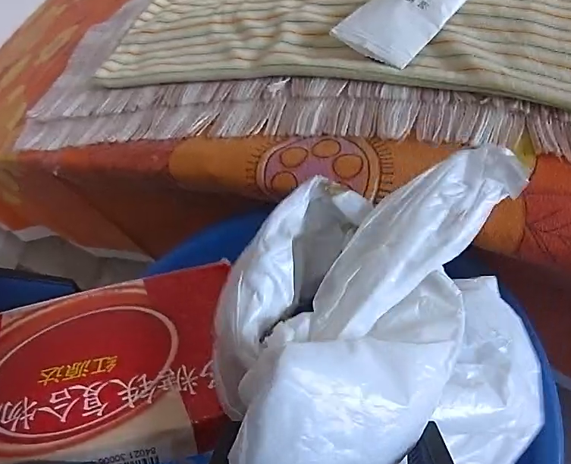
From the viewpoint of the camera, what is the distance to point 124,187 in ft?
0.87

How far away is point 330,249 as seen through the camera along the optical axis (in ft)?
0.39

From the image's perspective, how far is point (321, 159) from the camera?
18.4 centimetres

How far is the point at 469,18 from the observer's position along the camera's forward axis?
0.636 ft

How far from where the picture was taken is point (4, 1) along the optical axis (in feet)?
2.34

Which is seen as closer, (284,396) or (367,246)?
(284,396)

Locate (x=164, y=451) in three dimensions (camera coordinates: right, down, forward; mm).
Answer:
(-35, 59, 116)

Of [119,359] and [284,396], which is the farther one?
[119,359]

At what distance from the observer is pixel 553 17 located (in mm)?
176

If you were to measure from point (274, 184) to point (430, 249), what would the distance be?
0.312 feet

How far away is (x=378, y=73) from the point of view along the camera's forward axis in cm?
19.5

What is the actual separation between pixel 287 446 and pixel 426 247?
2.14 inches

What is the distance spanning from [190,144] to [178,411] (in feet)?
0.46

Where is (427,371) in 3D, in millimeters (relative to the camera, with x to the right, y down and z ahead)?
(30, 29, 93)

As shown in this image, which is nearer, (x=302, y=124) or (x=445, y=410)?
(x=445, y=410)

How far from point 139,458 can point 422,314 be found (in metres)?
0.09

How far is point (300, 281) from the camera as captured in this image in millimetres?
115

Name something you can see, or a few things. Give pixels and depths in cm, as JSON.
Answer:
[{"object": "crumpled white plastic bag", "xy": [348, 362], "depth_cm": 8.9}]
